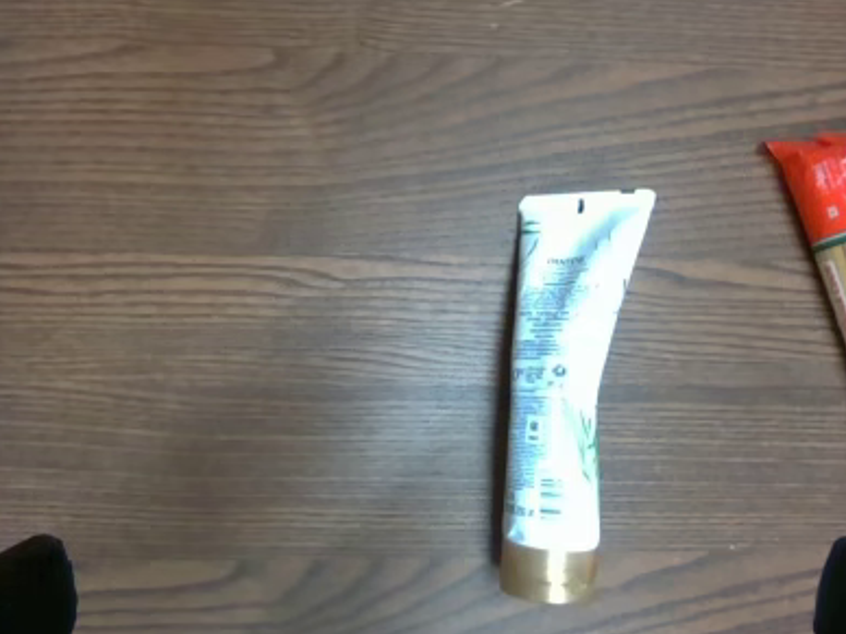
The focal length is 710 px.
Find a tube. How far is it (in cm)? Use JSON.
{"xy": [583, 227], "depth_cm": 37.3}
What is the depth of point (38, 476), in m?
0.366
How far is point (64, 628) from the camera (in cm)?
9.5
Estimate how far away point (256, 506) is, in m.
0.374
